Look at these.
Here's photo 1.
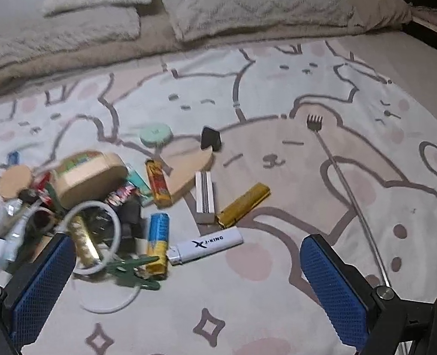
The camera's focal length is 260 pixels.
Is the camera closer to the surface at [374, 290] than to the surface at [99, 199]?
yes
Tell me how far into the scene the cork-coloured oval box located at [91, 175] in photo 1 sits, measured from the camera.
268 millimeters
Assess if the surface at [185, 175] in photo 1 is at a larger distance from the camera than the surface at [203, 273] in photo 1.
yes
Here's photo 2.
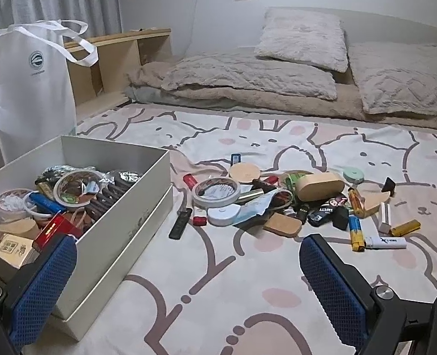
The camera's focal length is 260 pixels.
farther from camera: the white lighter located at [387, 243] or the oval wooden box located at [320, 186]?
the oval wooden box
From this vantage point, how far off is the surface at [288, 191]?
441 millimeters
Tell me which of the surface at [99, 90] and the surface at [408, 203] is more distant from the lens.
the surface at [99, 90]
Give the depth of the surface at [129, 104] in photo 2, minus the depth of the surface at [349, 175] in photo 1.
733 millimeters
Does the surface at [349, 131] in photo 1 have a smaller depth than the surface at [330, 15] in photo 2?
yes
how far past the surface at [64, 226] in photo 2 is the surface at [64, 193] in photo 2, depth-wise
110 millimeters
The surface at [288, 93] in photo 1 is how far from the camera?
487 millimeters
